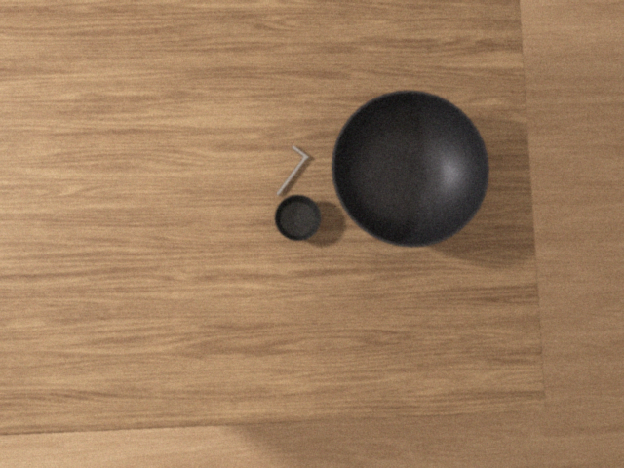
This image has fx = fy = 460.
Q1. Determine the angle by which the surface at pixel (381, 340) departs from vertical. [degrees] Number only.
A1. 90

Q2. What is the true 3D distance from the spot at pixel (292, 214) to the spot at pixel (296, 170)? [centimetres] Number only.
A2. 5.4

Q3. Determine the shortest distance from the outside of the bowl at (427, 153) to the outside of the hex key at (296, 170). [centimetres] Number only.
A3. 4.5

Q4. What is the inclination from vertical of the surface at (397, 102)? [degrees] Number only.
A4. 19

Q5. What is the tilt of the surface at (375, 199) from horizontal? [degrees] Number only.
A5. 10

